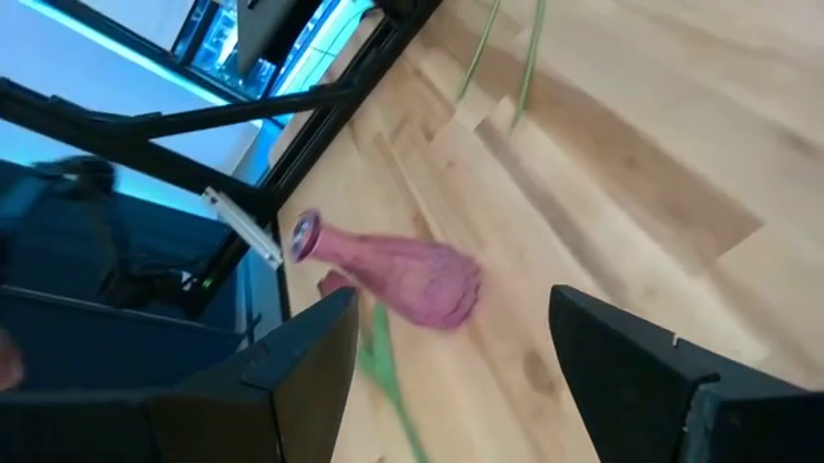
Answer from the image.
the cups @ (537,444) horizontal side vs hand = Not in view.
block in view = No.
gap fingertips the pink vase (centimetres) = 19
